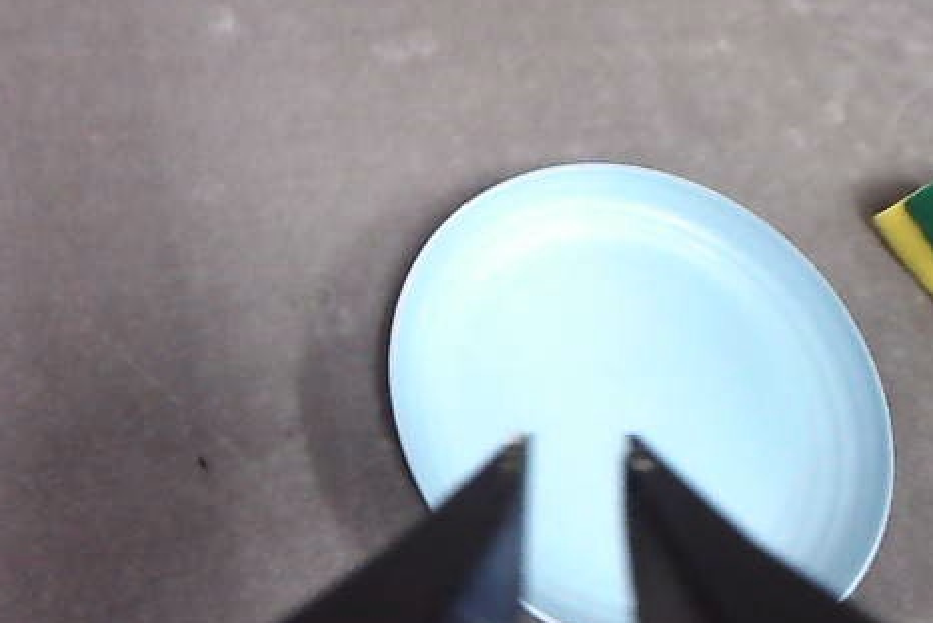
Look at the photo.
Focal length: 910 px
Q: From the wrist camera view, how far is the plate seen at x=593, y=305 from the fingertips?
(1) 14.5 centimetres
(2) 24.2 centimetres
(3) 40.4 centimetres
(4) 67.5 centimetres
A: 2
